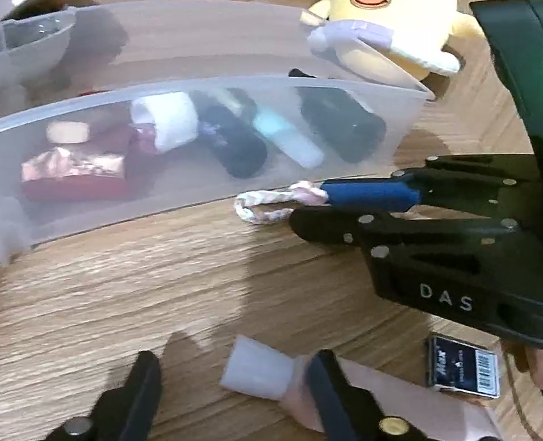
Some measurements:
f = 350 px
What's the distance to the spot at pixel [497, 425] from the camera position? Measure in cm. 13.3 cm
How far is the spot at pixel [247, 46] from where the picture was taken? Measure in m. 0.287 m
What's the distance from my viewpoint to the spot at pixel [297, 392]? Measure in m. 0.117 m
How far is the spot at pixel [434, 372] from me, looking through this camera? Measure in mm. 147 mm
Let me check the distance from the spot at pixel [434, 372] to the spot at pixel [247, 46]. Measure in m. 0.286 m
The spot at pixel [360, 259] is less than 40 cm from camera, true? Yes
